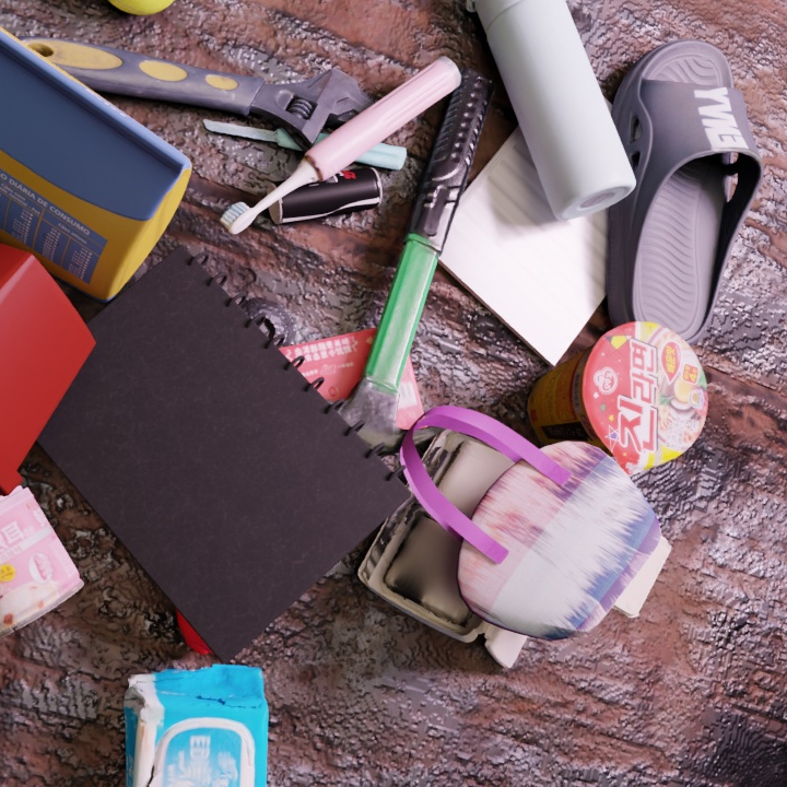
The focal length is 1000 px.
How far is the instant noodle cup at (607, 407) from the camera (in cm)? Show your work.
Opposite edges: (527, 399), (708, 399)
Real span ≈ 13.4 cm
Span in the image = 708 − 527 = 181 px
Distance = focal length × real span / span in the image = 1000 × 13.4 / 181 = 74.0 cm
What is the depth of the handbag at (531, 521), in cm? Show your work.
Opposite edges: (407, 433), (634, 615)
Real span ≈ 19.3 cm
Span in the image = √((634 − 407)² + (615 − 433)²) = 291 px
Distance = focal length × real span / span in the image = 1000 × 19.3 / 291 = 66.3 cm
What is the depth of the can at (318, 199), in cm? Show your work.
Opposite edges: (268, 210), (382, 186)
Real span ≈ 8.6 cm
Span in the image = √((382 − 268)² + (210 − 186)²) = 116 px
Distance = focal length × real span / span in the image = 1000 × 8.6 / 116 = 74.1 cm
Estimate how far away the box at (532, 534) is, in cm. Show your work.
Opposite edges: (423, 459), (651, 590)
Real span ≈ 19.2 cm
Span in the image = √((651 − 423)² + (590 − 459)²) = 263 px
Distance = focal length × real span / span in the image = 1000 × 19.2 / 263 = 73.0 cm
